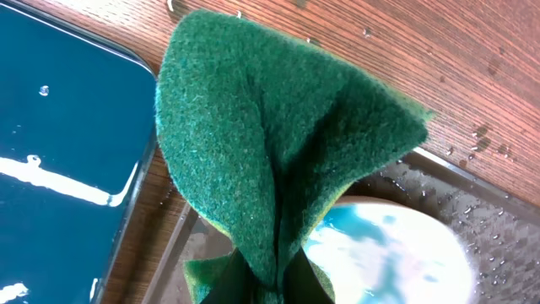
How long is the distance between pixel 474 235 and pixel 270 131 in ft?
0.808

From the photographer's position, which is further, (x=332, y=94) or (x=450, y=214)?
(x=450, y=214)

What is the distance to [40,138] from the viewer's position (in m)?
0.149

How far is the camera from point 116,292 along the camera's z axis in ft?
0.645

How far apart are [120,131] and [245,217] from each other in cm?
11.5

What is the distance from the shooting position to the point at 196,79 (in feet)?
0.281

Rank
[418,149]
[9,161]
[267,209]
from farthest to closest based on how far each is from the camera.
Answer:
[418,149]
[9,161]
[267,209]

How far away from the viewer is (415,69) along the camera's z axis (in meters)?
0.172

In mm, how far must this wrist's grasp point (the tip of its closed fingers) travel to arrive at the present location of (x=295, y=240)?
25

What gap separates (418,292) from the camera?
0.227 m

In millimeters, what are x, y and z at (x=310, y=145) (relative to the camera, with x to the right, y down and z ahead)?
(12, -2, 83)

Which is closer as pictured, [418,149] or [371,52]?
[371,52]

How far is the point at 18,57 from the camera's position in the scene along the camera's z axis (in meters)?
0.133

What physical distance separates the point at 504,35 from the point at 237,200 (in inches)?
8.12

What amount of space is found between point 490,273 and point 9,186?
1.274 feet

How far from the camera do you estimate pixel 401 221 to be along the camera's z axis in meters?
0.189

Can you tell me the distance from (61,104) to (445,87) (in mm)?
232

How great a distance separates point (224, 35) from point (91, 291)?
0.203 metres

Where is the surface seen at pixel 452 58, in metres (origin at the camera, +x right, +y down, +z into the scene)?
(0.117, -0.060, 0.174)

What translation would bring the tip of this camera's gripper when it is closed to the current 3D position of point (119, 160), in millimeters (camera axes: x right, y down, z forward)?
(-89, -29, 65)

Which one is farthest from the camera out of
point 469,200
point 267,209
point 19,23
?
point 469,200

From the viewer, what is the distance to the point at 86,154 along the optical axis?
156 mm

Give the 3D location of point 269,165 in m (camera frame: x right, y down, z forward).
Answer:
(0.000, 0.004, 0.082)

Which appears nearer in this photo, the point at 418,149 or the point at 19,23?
the point at 19,23

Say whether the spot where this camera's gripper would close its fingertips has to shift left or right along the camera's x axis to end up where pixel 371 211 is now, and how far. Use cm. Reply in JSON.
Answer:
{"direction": "right", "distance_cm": 6.8}

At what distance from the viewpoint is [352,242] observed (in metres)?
0.194

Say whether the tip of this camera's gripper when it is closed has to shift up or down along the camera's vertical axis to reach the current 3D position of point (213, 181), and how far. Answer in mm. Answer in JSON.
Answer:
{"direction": "up", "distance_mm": 25}
